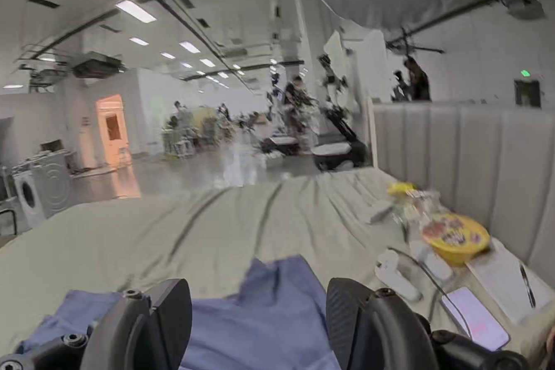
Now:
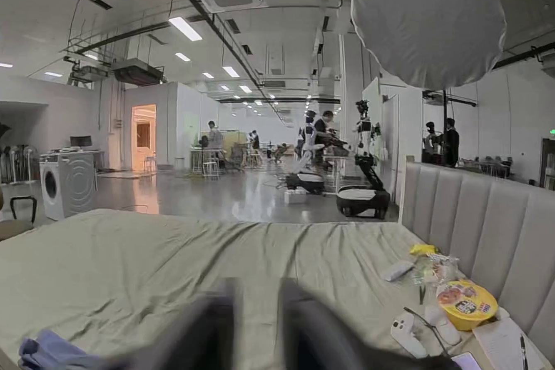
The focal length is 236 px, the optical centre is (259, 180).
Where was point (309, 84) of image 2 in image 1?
[272, 49]
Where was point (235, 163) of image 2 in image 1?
[209, 138]
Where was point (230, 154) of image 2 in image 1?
[201, 130]
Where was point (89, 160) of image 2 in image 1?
[61, 161]
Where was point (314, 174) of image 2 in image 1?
[288, 136]
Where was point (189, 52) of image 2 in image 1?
[144, 35]
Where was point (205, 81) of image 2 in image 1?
[165, 62]
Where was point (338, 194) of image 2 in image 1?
[314, 152]
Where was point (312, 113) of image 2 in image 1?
[276, 76]
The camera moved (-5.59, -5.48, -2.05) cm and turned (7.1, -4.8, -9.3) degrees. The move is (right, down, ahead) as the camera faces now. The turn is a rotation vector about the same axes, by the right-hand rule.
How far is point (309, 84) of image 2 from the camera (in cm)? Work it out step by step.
Same point in image 1: (272, 49)
Lens distortion: too large to triangulate
Depth ≈ 755.4 cm
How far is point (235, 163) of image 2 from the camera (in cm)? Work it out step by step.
Same point in image 1: (209, 138)
Lens distortion: small
Corrected for the turn = (209, 138) rotated by (-7.1, 4.8, 9.3) degrees = (235, 162)
Shift in y = 162 − 163 = -1 px, too small to triangulate
Depth ≈ 684.6 cm
